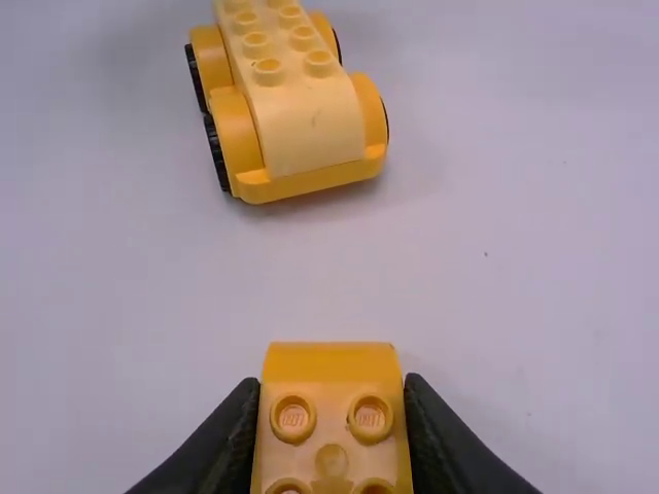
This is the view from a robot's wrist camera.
Which is nearer to the camera, would you say: point x=374, y=252 or point x=123, y=371?

point x=123, y=371

Depth of the car at x=298, y=109 from the viewer, in centimeters? Digits only.

12.1

Depth to point x=173, y=294, please. Use centimeters. Digits only.

12.5

please estimate depth for point x=151, y=439
Use centimeters. Digits only.

10.1

Which object, point x=338, y=324 or point x=50, y=31, has more distance to the camera?

point x=50, y=31

Work out how far point x=451, y=56 is from the camera's viewpoint. Use centimeters. Digits only.

21.0

